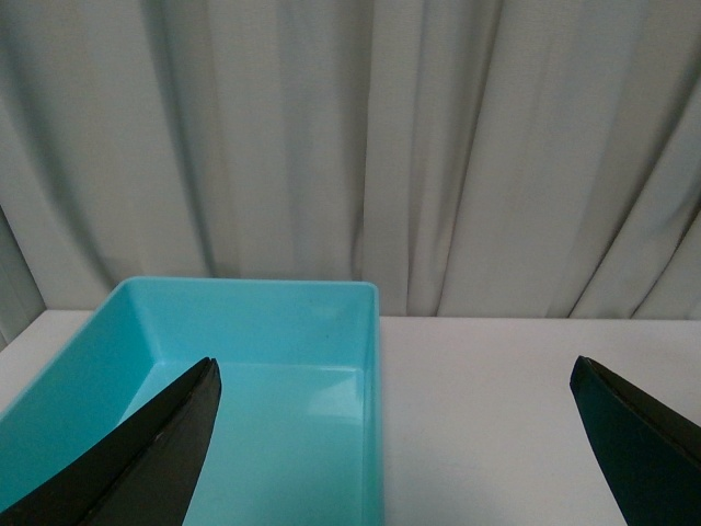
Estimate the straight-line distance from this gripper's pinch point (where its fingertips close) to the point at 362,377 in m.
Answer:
0.358

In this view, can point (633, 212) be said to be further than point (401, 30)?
Yes

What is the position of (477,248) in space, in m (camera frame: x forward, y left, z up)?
(0.475, -0.138, 0.023)

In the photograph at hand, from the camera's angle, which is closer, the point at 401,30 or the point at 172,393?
the point at 172,393

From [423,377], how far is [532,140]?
0.832 ft

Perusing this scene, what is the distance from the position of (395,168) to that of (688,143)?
0.273 metres

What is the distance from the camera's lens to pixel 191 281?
1.350ft

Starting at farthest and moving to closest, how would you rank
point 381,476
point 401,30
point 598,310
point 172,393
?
point 598,310
point 401,30
point 381,476
point 172,393

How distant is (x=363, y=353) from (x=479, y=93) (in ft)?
0.898

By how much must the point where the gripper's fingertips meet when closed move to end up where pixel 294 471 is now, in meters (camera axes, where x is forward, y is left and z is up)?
(0.255, 0.055, -0.145)

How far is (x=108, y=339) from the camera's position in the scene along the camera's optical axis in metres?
0.388

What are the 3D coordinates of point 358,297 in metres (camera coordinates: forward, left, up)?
(0.419, -0.008, -0.027)

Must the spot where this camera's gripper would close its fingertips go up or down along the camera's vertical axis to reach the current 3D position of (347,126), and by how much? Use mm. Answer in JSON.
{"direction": "up", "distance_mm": 155}

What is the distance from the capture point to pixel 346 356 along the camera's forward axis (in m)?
0.454

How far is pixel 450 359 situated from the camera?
476 mm

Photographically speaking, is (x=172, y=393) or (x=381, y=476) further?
(x=381, y=476)

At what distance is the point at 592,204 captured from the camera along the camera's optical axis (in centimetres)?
45.9

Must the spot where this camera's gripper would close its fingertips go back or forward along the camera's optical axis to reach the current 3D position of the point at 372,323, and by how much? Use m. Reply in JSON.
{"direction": "forward", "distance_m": 0.269}

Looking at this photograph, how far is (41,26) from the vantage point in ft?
1.218

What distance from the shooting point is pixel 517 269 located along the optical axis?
493mm

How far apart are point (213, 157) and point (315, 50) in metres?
0.147

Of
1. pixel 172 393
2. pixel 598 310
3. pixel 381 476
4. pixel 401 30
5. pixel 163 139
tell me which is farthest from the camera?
pixel 598 310

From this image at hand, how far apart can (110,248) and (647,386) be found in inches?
23.88

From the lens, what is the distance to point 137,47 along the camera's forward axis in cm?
35.6

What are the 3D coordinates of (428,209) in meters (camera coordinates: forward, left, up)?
(0.451, -0.081, 0.061)

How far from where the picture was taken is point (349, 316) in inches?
16.90

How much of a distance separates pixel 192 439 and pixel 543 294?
0.504 metres
